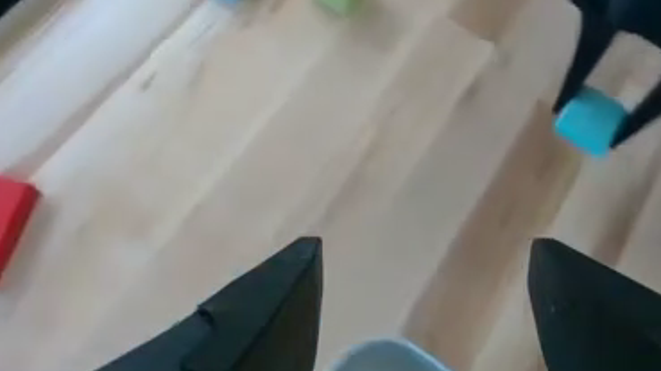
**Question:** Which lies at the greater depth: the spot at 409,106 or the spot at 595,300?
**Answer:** The spot at 409,106

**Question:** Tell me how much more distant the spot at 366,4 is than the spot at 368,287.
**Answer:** ~6.5 cm

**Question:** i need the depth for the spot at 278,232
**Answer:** ~32.8 cm

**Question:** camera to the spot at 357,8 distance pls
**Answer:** ~38.1 cm

